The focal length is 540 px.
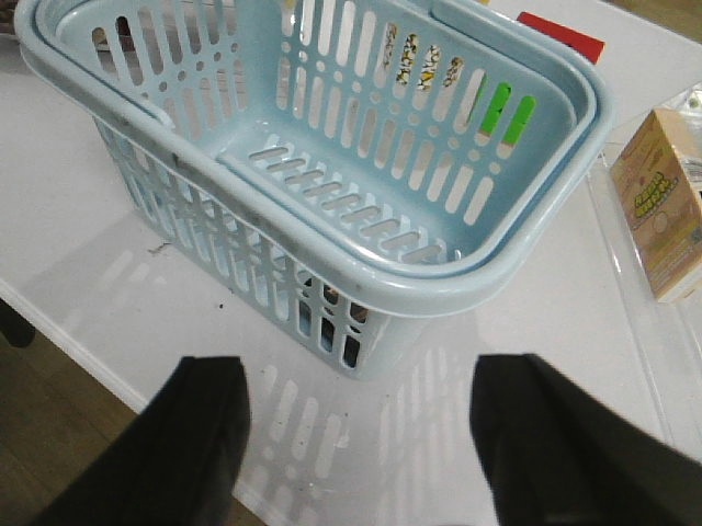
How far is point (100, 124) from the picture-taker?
347mm

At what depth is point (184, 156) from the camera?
0.25 m

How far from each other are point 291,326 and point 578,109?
235 millimetres

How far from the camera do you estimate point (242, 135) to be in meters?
0.52

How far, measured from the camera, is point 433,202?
0.47 meters

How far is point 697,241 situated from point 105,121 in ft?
1.38

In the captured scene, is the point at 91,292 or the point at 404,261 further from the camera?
the point at 404,261

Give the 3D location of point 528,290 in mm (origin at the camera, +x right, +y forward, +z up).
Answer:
(153, 461, -35)

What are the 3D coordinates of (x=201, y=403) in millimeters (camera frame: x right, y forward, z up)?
(-25, 93, -26)

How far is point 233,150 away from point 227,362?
1.389 feet

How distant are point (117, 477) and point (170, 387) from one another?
22 millimetres

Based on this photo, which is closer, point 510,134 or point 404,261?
point 510,134

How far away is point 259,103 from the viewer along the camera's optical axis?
51.3 centimetres

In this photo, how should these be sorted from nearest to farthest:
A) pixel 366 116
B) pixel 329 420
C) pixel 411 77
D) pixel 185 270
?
pixel 329 420 → pixel 411 77 → pixel 185 270 → pixel 366 116

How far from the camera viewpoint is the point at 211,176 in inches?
9.79

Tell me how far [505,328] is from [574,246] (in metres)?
0.12

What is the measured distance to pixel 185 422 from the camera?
0.09 m

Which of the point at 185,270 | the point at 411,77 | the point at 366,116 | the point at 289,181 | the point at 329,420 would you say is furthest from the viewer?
the point at 289,181

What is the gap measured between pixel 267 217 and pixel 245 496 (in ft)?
0.66

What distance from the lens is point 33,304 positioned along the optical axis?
1.316 ft

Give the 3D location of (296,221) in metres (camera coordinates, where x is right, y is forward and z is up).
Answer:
(-0.022, 0.238, 0.012)

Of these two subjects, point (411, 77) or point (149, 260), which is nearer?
point (411, 77)

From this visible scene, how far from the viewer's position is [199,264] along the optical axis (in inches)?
16.86
